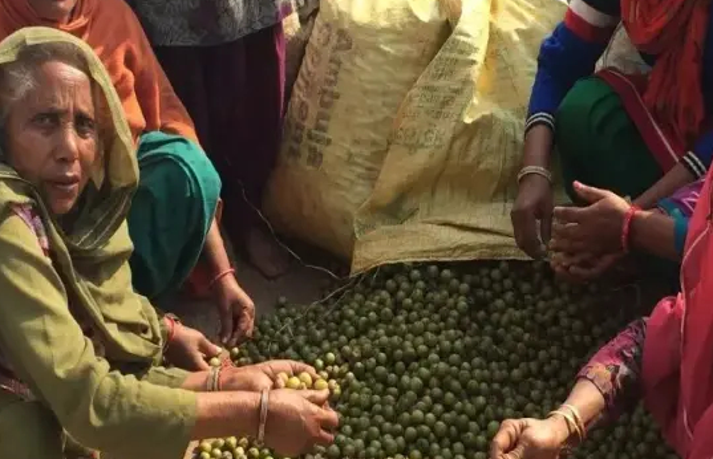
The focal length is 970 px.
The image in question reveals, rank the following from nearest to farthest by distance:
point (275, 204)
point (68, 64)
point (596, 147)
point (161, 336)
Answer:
1. point (68, 64)
2. point (161, 336)
3. point (596, 147)
4. point (275, 204)

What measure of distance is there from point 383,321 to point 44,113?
161cm

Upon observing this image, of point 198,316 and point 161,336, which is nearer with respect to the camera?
point 161,336

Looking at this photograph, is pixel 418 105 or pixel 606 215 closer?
pixel 606 215

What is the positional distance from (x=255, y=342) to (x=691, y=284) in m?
1.71

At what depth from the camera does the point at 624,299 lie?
3.39 m

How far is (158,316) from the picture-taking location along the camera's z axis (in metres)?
3.10

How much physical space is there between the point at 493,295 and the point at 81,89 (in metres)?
1.73

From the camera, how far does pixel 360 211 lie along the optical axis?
374cm

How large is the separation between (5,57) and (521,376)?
189 centimetres

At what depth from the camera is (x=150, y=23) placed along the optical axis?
3606mm

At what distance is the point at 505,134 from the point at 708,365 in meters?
1.52

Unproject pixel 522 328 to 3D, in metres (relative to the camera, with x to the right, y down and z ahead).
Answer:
(0.57, 0.34, 3.36)

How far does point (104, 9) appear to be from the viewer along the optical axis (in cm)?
332

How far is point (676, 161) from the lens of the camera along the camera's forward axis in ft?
10.7

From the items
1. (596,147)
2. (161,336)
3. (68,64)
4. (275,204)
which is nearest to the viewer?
(68,64)

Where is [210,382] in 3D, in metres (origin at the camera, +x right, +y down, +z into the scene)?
(-0.39, 0.41, 2.57)

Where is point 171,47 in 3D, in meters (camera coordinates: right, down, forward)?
(-0.70, -0.70, 3.72)

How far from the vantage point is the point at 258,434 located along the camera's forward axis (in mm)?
2325

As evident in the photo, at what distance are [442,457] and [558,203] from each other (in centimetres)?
109

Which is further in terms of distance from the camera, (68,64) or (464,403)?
(464,403)

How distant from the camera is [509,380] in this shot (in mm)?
3230

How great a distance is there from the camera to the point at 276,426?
2.32 meters
